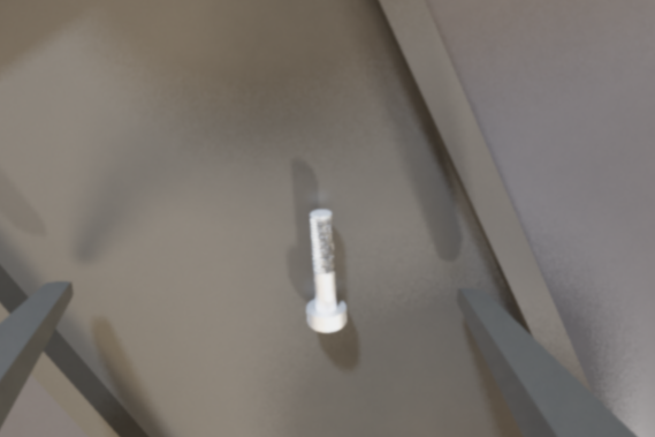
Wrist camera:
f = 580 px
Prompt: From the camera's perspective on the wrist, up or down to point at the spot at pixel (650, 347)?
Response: Down

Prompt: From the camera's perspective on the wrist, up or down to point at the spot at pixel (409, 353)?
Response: Down

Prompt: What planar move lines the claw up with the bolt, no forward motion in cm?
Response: 1.4 centimeters to the right, 0.3 centimeters down

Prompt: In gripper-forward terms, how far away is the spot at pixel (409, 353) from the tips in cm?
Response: 0.6 centimeters

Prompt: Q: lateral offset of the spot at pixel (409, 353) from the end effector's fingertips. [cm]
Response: 3.7 centimeters to the right

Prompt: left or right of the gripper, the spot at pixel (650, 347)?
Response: Right

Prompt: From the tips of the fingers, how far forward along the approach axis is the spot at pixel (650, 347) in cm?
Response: 0.7 centimeters

